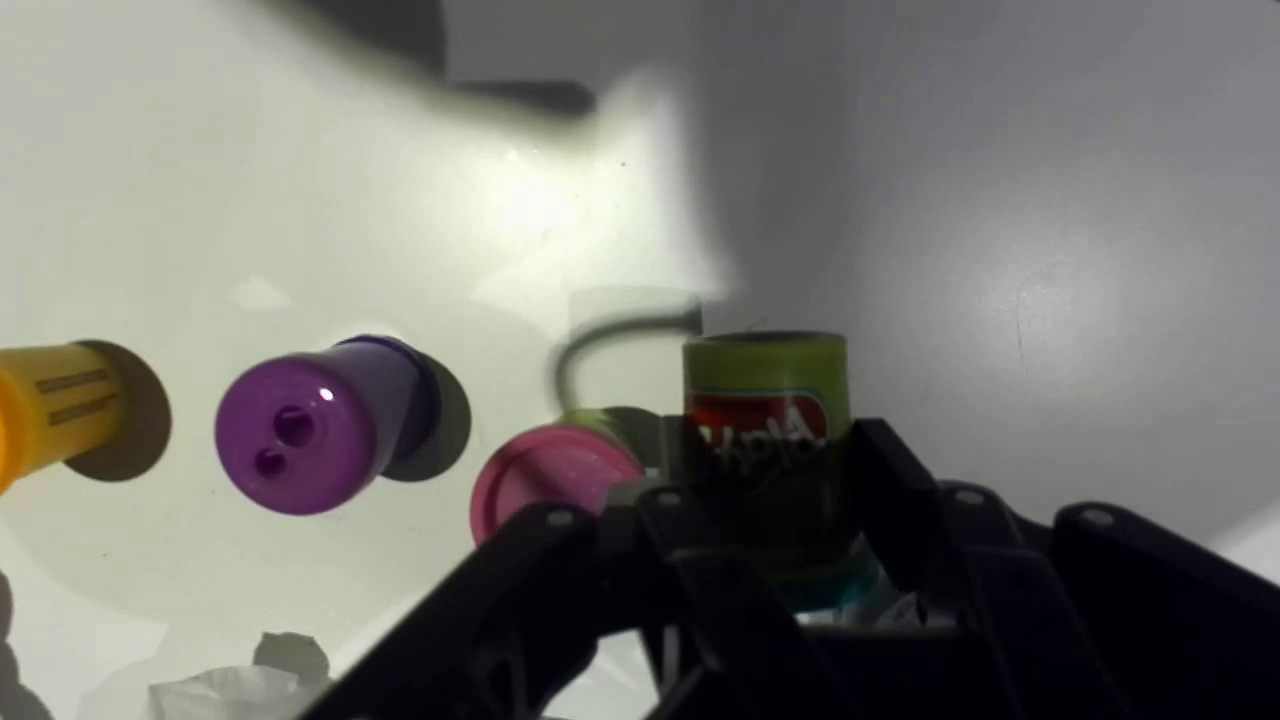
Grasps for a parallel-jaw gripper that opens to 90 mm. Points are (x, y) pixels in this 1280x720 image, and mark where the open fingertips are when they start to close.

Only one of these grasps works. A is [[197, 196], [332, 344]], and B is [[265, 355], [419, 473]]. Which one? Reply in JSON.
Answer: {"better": "B", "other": "finger_hits_object"}

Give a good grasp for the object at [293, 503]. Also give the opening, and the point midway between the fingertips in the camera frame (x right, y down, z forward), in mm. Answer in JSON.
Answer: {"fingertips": [[289, 317], [393, 509]], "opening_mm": 67, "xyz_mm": [-94, 16, 229]}

